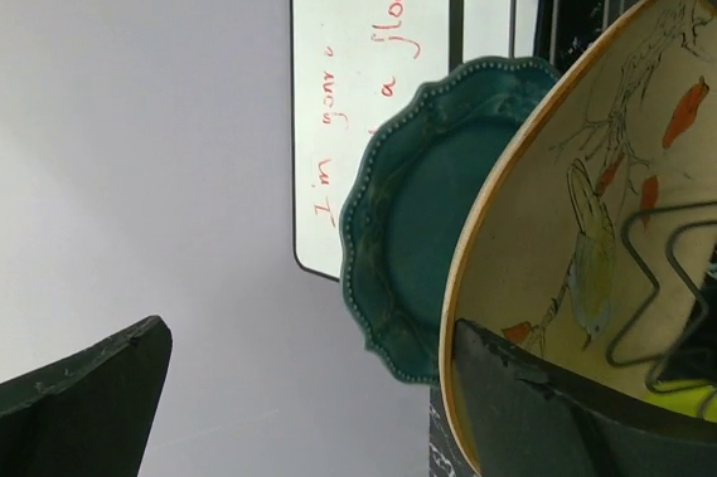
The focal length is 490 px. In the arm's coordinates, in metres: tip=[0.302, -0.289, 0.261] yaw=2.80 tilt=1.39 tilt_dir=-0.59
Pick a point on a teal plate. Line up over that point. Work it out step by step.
Teal plate: pixel (427, 162)
Where the gripper would land: (482, 304)
Error right in the image ≈ -0.133 m
Error up in the image ≈ -0.012 m, ignoring height (the point only appears above the landing spot because of the viewpoint)
Image right, in the arm's axes = (cos(yaw), sin(yaw)) = (cos(2.80), sin(2.80)) = (-0.942, 0.335)
Image up, in the arm's axes = (-sin(yaw), cos(yaw)) = (-0.335, -0.942)
Move = error right × image right + error up × image up = -0.133 × (-0.942, 0.335) + (-0.012) × (-0.335, -0.942) = (0.129, -0.033) m
Target = tip + move = (0.302, -0.289) + (0.129, -0.033) = (0.431, -0.322) m
Length of the move = √(0.129² + (-0.033)²) = 0.133 m
Lined up before moving (within 0.02 m)? 0.133 ≥ 0.02, so no
